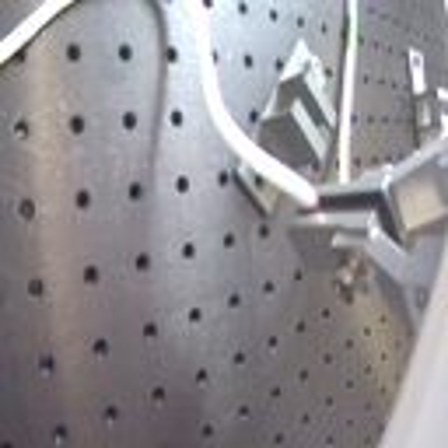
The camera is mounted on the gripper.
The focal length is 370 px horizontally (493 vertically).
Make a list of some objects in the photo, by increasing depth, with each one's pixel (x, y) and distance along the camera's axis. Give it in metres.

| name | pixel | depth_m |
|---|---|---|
| gray metal bracket | [295, 110] | 0.184 |
| gray metal bracket | [428, 106] | 0.341 |

